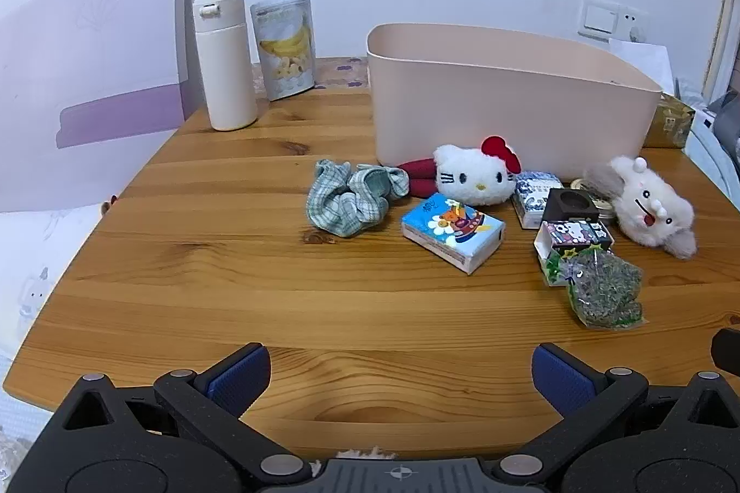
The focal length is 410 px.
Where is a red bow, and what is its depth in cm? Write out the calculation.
Pixel: (501, 153)
Edges: (485, 139), (520, 164)
Apparent span = sqrt((520 - 485)^2 + (164 - 139)^2) = 43 px
Actual span ≈ 3.6 cm
Distance = focal length * actual span / apparent span = 410 * 3.6 / 43 = 34.3 cm
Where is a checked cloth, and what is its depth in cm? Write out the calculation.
Pixel: (352, 196)
Edges: (307, 195), (389, 205)
Apparent span = sqrt((389 - 307)^2 + (205 - 195)^2) = 83 px
Actual span ≈ 6.6 cm
Distance = focal length * actual span / apparent span = 410 * 6.6 / 83 = 32.6 cm
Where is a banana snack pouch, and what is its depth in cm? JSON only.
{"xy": [286, 43], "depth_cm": 51.2}
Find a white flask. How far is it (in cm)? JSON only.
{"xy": [225, 60], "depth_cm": 40.6}
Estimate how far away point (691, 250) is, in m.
0.298
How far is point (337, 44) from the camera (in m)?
0.712
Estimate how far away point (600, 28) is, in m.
0.679
